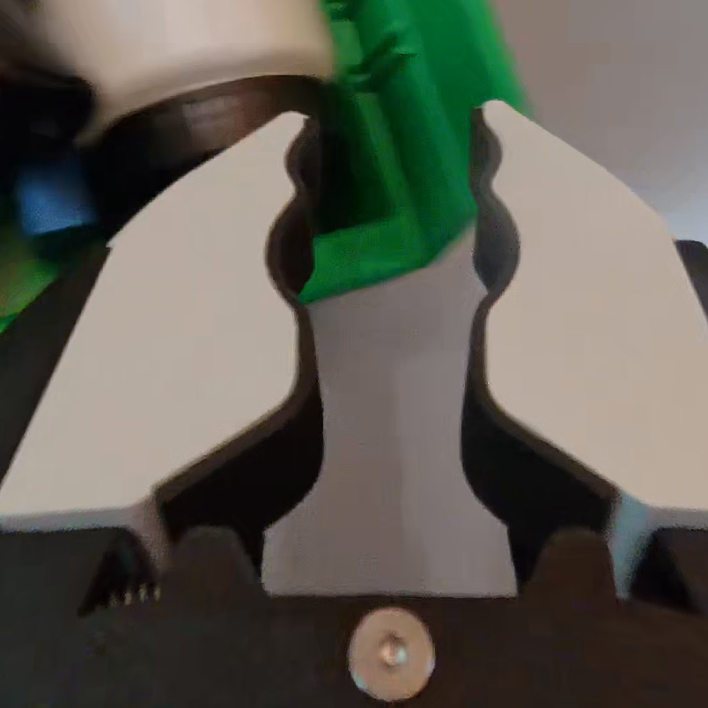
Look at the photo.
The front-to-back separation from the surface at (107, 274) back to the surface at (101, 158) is 7.8 cm.
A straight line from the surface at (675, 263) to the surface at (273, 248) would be 5.2 cm long.
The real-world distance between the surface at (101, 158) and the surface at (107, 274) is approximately 9.1 cm.
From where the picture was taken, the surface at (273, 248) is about 9.4 cm away.
